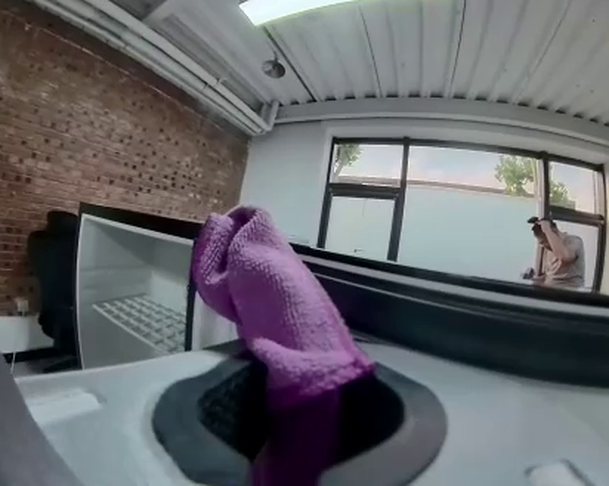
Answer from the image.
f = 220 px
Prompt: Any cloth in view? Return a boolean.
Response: true

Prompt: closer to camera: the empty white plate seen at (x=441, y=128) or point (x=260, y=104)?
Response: not in this picture

